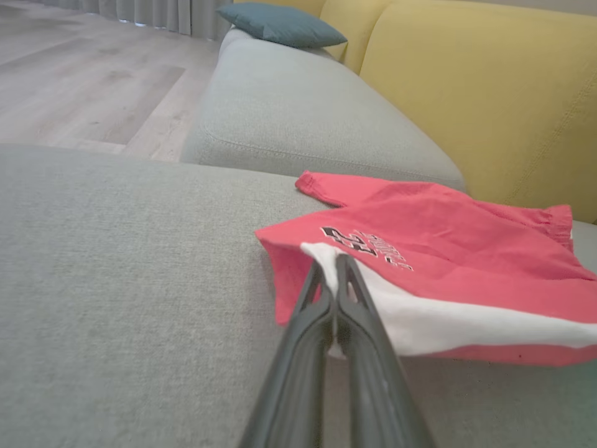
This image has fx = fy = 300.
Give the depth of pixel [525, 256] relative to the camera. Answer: about 0.234 m
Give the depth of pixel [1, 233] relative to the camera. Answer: about 0.208 m
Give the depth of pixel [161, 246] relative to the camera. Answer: about 0.219 m
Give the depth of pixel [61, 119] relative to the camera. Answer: about 1.158 m
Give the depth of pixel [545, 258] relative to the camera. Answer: about 0.231 m
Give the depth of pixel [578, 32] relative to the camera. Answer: about 0.478 m
